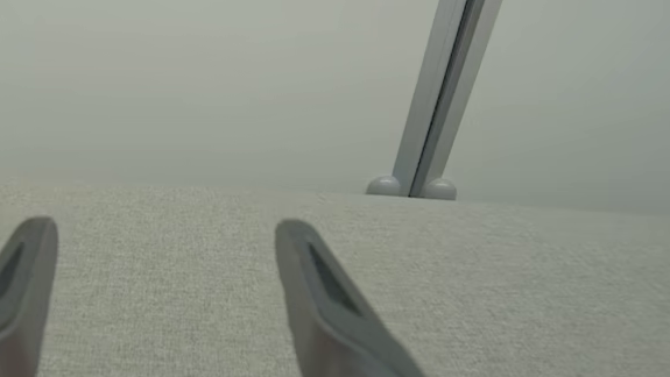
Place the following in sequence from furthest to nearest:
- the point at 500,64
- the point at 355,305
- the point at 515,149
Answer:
the point at 515,149, the point at 500,64, the point at 355,305

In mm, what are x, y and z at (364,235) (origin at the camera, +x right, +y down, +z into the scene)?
(17, 30, 375)

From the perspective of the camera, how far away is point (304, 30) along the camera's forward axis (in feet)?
2.100

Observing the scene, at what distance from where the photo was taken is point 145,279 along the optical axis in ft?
0.942

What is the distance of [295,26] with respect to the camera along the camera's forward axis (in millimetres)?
635

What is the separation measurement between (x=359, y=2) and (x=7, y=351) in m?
0.615

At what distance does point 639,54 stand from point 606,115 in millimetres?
75

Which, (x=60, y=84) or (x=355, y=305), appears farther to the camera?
(x=60, y=84)

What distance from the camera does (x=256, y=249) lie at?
33.4 cm

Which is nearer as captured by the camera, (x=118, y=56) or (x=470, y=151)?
(x=118, y=56)

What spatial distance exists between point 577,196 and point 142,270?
65.5cm

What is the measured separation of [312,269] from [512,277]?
28.9 centimetres

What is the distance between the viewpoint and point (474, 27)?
684mm

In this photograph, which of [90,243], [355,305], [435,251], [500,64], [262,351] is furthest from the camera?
[500,64]

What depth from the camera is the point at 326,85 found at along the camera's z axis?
677 millimetres

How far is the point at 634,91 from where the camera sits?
75.4 cm

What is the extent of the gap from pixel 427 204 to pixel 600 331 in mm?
147

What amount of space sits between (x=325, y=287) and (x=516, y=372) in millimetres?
220

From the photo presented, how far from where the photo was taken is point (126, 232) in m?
0.329

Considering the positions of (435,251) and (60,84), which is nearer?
(435,251)

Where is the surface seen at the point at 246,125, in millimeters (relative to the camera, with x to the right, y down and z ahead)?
(-104, -76, 680)

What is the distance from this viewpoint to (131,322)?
25.5 centimetres

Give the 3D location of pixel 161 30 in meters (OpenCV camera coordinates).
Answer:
(-0.187, -0.175, 0.606)
